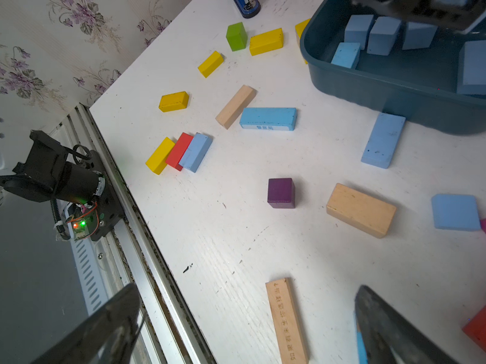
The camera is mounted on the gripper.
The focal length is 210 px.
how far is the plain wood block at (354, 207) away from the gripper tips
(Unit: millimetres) 164mm
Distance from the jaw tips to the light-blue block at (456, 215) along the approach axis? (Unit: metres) 0.100m
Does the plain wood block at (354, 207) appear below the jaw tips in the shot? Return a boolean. false
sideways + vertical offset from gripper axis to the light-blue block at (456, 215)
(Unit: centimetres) right 19.8cm, down 2.7cm
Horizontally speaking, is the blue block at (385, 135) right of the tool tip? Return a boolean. true
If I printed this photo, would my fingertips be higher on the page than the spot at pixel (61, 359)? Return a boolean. true
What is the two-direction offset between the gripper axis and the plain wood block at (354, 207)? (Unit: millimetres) right 110mm, down 31mm
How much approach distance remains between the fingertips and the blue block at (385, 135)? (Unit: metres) 0.178m
